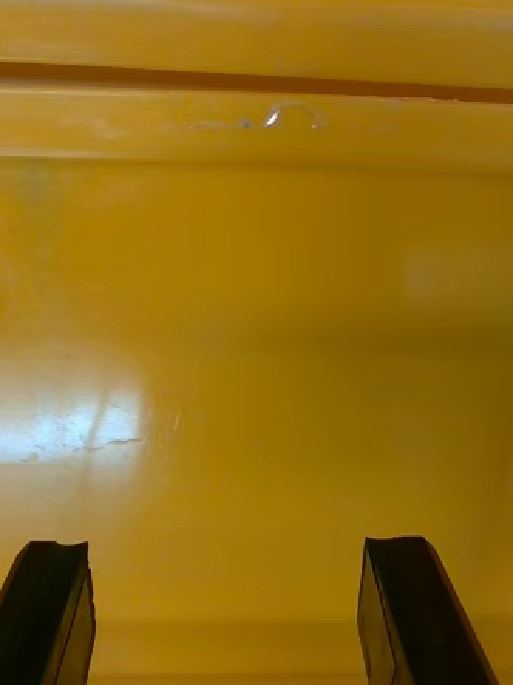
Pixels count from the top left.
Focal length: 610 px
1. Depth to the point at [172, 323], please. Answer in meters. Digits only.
0.216
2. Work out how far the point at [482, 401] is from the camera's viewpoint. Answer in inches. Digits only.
9.6
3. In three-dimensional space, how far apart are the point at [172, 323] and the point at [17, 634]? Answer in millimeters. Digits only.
139
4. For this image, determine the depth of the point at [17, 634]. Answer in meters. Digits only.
0.085
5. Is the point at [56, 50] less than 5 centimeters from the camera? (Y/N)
N
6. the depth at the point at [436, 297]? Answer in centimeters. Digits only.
21.8
